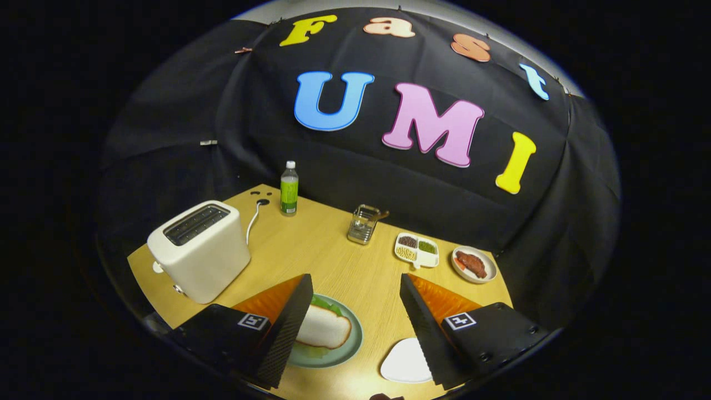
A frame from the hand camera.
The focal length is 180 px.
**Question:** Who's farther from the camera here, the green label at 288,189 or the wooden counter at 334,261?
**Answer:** green label

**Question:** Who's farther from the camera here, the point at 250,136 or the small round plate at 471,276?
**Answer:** point at 250,136

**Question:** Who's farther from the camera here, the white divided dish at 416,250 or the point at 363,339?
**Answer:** white divided dish at 416,250

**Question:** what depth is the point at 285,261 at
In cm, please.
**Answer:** 41.8

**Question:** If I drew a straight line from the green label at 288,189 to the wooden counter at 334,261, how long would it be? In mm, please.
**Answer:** 308

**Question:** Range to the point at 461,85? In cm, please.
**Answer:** 44.3

